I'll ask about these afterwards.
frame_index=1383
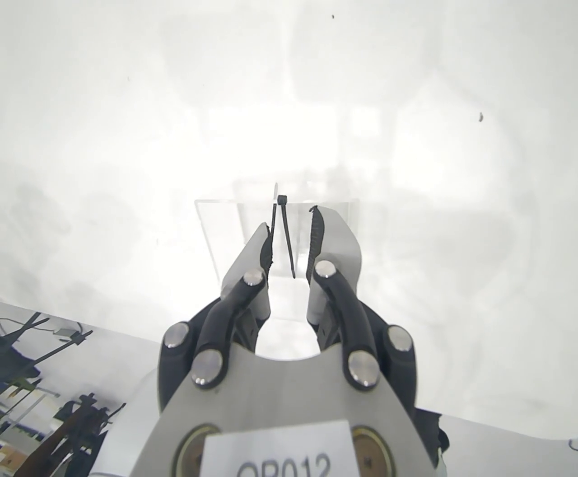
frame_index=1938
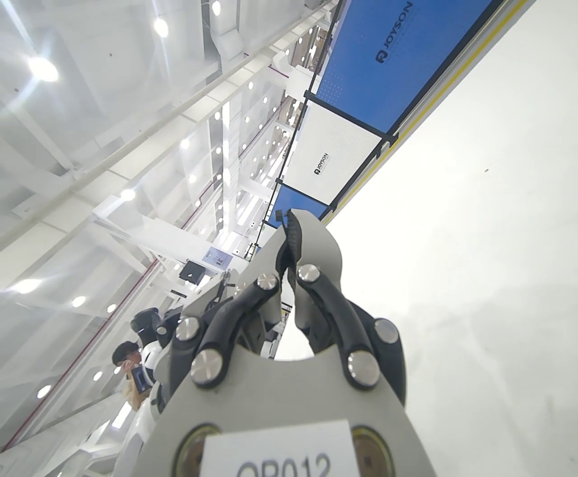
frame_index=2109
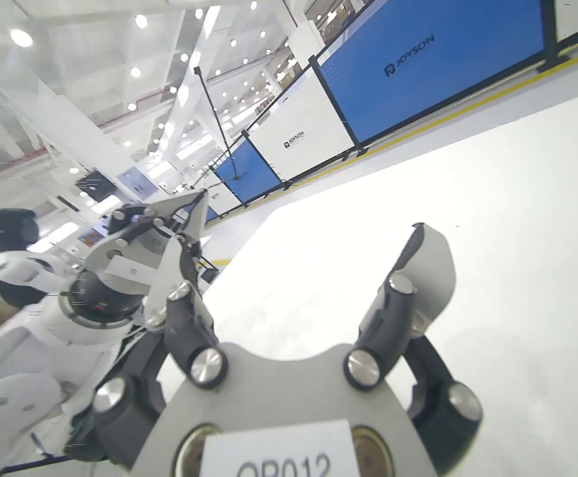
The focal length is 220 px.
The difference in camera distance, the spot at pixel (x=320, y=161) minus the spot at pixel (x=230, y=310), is two hundred thirty-five centimetres.
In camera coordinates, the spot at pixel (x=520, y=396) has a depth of thirteen centimetres.
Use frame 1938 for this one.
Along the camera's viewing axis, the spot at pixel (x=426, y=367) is sixteen centimetres out.
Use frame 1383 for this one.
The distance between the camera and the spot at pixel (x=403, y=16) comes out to ten centimetres.
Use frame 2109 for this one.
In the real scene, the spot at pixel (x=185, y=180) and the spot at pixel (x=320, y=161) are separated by four hundred ninety-two centimetres, point to point.
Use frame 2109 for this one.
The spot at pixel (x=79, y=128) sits four hundred twenty-three centimetres from the camera.
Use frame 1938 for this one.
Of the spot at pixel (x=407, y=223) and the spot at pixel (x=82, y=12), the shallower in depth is the spot at pixel (x=407, y=223).
